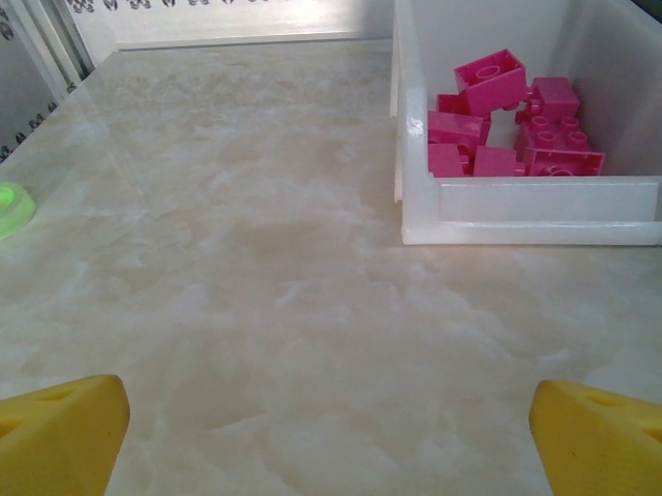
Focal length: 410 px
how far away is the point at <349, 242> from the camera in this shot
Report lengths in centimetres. 21.7 centimetres.
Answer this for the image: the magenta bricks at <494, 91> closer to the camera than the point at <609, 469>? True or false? False.
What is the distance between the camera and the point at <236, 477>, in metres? 0.144 metres.
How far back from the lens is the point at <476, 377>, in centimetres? 16.2 centimetres.
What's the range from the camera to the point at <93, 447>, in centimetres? 8.2 centimetres.
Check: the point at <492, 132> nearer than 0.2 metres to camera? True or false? False.
